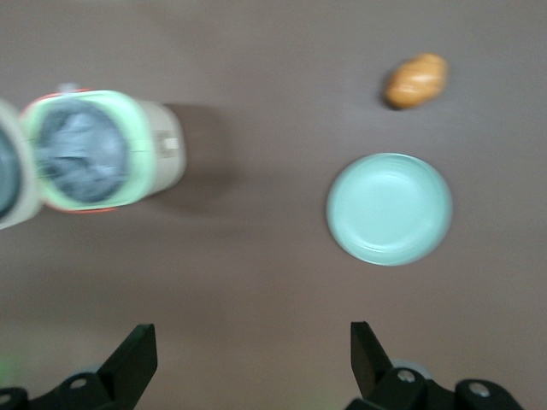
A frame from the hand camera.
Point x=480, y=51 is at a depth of 52.7cm.
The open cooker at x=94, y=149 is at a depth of 44.2cm.
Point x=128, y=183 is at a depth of 45.4cm.
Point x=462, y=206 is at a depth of 57.8cm.
